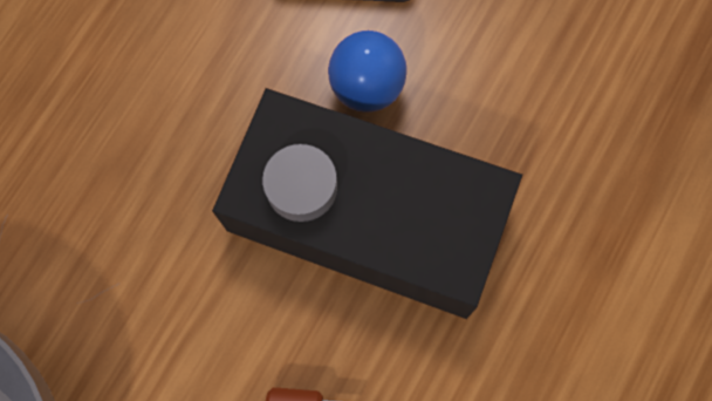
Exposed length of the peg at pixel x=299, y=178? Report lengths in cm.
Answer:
1.1 cm
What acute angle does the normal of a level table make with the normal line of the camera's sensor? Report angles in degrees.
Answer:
18°
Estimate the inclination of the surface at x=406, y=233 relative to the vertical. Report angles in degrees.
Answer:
90°
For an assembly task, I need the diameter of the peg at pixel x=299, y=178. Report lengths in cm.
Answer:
3.3 cm
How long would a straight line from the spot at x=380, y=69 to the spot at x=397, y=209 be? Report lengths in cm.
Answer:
7.0 cm
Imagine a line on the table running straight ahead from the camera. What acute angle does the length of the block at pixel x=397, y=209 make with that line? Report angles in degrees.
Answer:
66°
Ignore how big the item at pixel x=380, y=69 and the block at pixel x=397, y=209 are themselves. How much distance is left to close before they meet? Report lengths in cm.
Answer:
1.2 cm
